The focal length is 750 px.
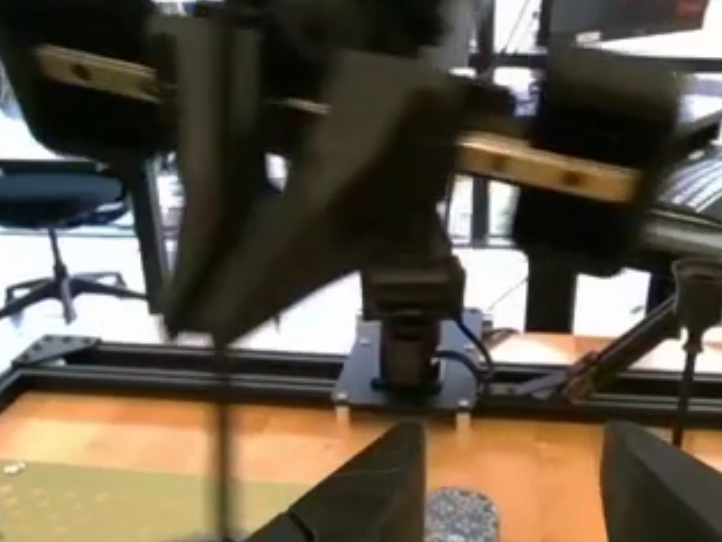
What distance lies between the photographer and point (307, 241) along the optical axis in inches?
6.68

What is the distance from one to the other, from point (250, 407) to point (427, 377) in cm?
16.9

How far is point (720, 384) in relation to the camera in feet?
2.22

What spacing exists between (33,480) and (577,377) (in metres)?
0.45

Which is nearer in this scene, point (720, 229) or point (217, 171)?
point (217, 171)

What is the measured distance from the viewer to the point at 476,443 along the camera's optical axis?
2.075 ft

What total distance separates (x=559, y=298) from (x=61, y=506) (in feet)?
2.78

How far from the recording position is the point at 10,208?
2.69 m

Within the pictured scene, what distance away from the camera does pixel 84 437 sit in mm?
667

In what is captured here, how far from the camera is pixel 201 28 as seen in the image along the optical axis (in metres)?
0.19

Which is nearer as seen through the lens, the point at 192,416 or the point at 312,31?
the point at 312,31

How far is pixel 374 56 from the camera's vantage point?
0.19 meters

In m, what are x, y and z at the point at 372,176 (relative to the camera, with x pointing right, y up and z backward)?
(0.003, 0.022, -0.175)

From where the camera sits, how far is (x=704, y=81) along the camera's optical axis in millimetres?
3304

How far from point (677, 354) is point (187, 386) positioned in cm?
49.7

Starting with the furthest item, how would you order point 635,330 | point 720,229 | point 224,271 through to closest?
point 720,229
point 635,330
point 224,271

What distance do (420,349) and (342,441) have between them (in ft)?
0.35

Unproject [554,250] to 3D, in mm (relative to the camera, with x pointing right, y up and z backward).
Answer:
(57, 6, -217)

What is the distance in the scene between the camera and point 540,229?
0.21 metres

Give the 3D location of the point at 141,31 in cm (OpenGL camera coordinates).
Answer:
(-5.9, 6.6, -21.7)

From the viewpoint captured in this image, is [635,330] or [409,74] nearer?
[409,74]

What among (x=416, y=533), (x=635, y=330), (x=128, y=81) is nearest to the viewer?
(x=416, y=533)

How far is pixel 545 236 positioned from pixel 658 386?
0.54 meters
